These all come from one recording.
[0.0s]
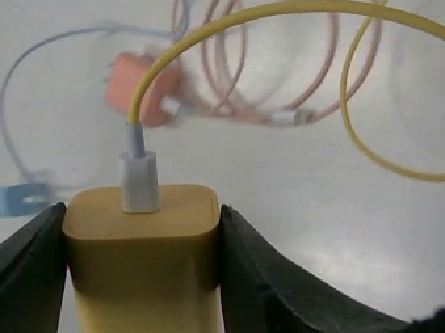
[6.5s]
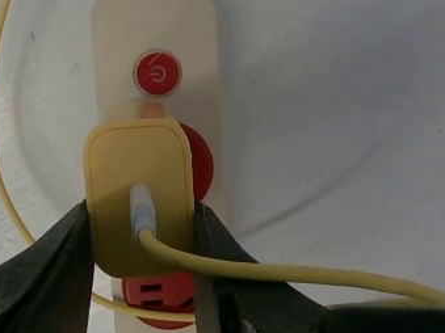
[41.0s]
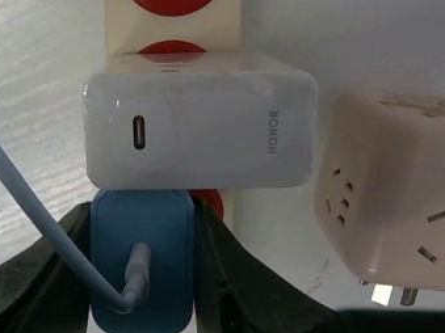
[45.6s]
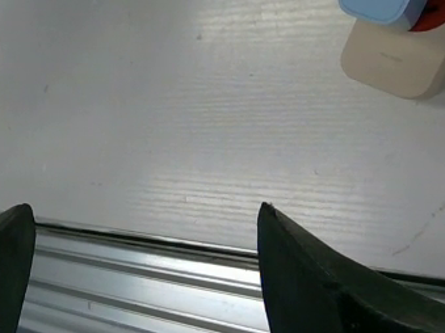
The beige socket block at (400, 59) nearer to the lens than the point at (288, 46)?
yes
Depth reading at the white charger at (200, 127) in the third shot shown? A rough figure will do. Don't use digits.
twelve centimetres
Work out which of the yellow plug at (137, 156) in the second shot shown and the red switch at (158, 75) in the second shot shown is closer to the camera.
the yellow plug
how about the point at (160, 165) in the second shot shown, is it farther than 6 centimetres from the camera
yes
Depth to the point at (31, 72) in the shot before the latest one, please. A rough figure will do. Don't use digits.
twenty centimetres
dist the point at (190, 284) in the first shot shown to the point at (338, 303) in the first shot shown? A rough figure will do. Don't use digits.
six centimetres
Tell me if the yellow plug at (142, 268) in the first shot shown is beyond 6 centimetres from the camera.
yes
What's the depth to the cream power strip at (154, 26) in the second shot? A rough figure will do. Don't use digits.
eighteen centimetres
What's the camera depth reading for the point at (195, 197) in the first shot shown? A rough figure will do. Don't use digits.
fifteen centimetres
